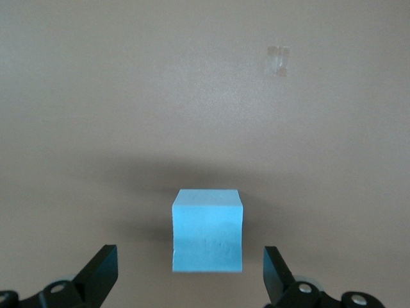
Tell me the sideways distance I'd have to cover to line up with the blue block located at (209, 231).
1.2 centimeters right
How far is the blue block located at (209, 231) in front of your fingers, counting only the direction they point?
around 4.6 centimeters
